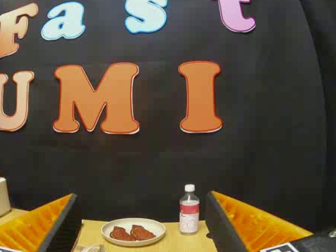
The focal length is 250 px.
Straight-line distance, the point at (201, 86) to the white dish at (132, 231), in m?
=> 0.621 m
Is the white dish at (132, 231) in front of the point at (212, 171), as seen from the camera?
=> yes
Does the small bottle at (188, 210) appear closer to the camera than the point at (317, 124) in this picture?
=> yes
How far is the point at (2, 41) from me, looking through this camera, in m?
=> 0.975 m
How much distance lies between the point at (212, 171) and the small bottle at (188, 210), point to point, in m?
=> 0.240 m
